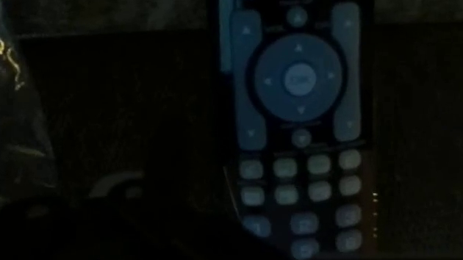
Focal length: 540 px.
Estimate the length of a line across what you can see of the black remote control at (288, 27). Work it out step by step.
True size ~ 4.6 cm
Opposite edges: (211, 28), (371, 26)
Size in the image = sqrt((371 - 211)**2 + (28 - 26)**2) = 160 px
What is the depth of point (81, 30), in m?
0.24
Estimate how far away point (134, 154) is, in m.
0.21
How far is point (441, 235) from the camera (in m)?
0.21
